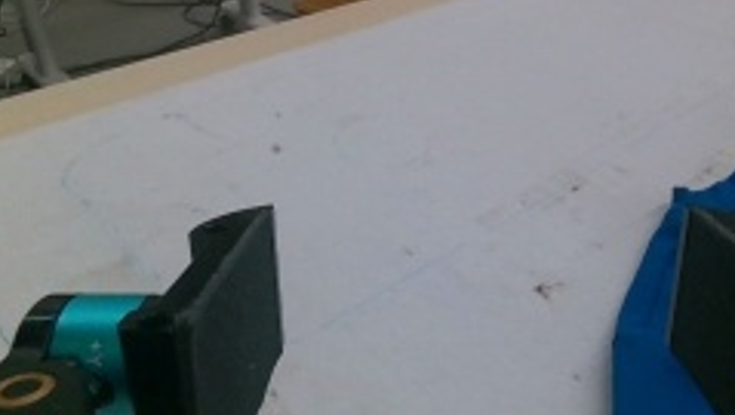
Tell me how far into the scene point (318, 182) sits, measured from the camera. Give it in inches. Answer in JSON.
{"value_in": 12.6}
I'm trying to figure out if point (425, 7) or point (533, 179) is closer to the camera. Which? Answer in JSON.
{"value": "point (533, 179)"}
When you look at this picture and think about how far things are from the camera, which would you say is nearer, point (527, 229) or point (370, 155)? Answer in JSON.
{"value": "point (527, 229)"}
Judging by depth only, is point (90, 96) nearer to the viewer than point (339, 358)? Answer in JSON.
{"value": false}
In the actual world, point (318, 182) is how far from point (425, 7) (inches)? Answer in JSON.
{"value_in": 10.0}
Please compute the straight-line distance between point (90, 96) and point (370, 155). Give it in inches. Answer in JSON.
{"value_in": 6.6}
